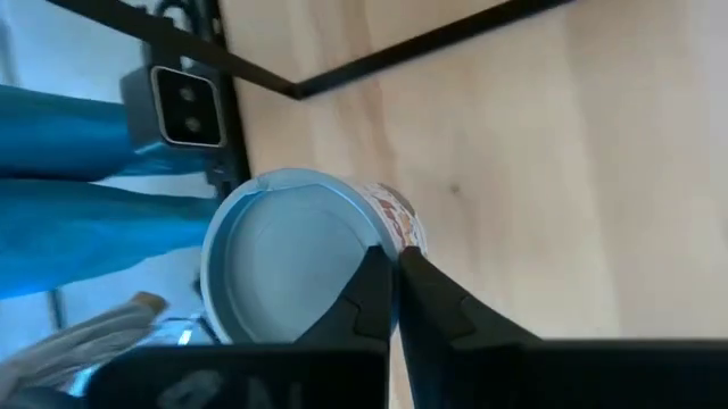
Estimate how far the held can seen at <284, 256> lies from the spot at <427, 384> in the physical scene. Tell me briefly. About 2.3 inches.
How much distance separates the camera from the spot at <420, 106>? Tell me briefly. It's 7.9 inches away.
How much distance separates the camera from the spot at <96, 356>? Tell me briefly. Around 31.0 inches.
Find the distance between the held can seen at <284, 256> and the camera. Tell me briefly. Its depth is about 4.7 inches.
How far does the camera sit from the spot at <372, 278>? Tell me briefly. The depth is 3.2 inches.
